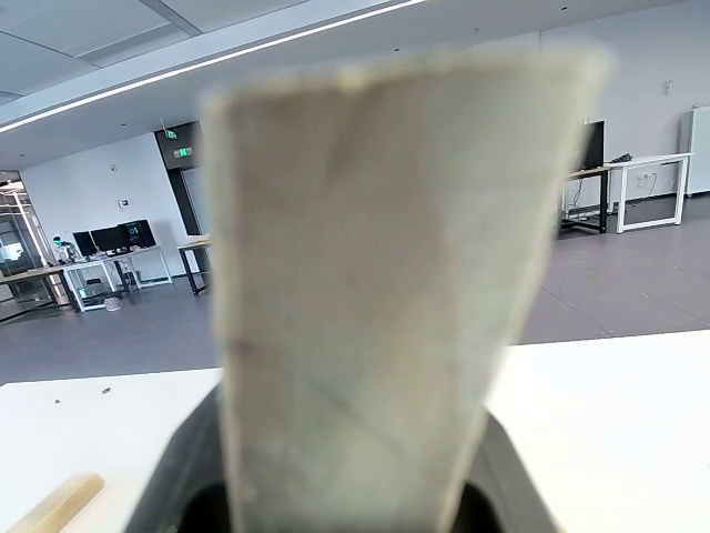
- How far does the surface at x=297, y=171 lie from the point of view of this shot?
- roughly 43 mm
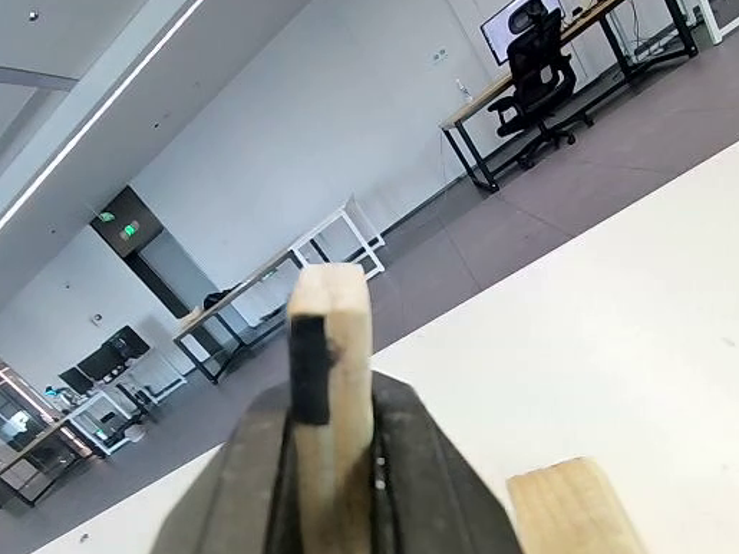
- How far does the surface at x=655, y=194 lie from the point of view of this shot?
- roughly 433 mm
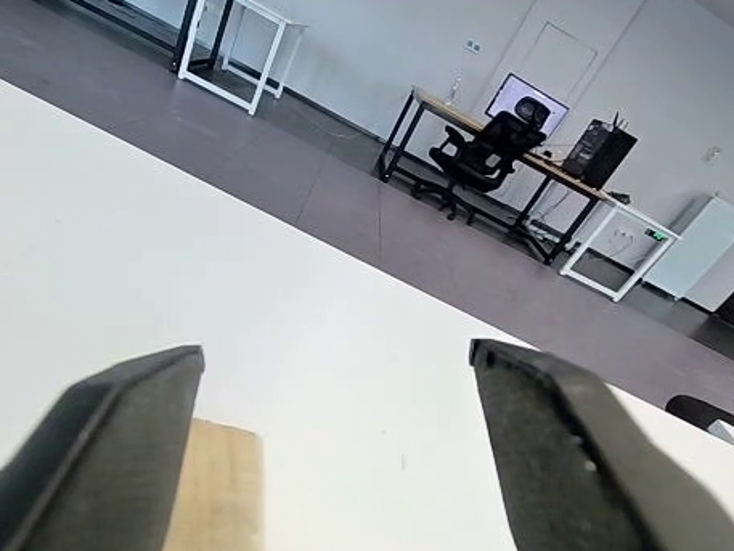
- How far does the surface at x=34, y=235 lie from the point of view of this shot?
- roughly 273 mm
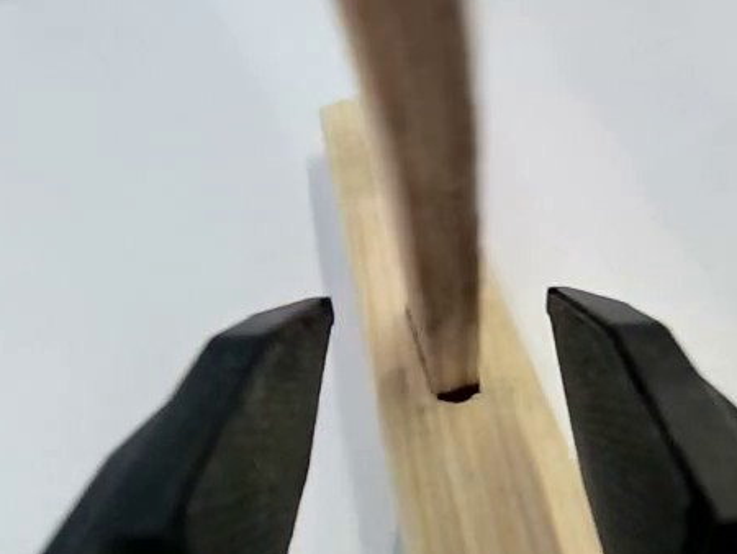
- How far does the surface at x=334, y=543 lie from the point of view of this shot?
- roughly 127 mm
